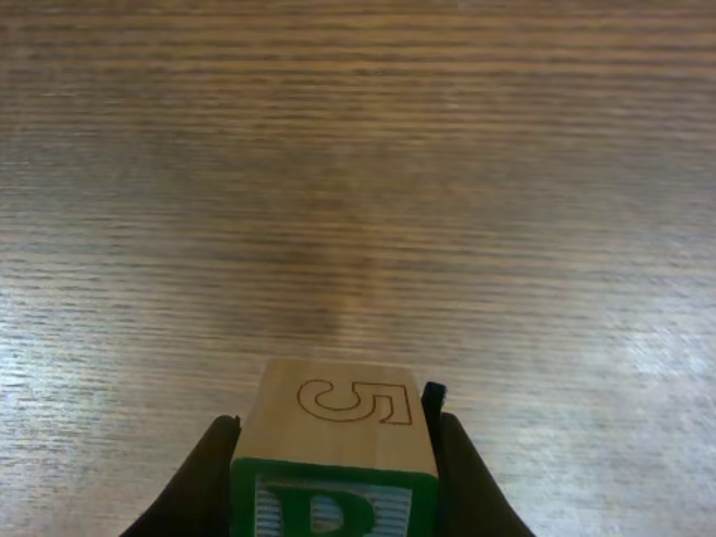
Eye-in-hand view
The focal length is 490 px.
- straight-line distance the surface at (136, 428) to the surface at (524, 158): 12.5 centimeters
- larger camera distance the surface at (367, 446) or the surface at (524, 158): the surface at (524, 158)
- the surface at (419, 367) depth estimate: 12.7 centimeters
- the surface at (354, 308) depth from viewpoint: 12.1 centimeters
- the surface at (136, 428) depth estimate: 13.4 centimeters
